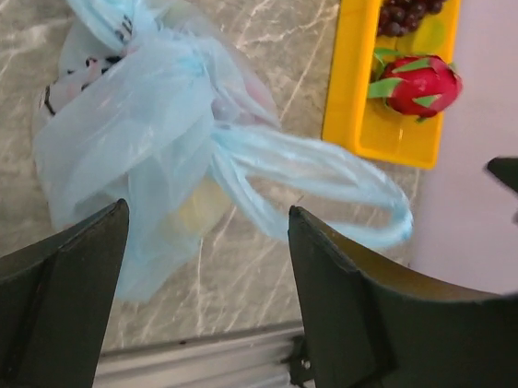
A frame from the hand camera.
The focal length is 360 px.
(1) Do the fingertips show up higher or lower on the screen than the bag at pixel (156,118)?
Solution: Lower.
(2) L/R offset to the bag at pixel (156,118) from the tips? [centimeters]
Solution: Left 3.2 cm.
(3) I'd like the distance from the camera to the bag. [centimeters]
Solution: ~20.3 cm.
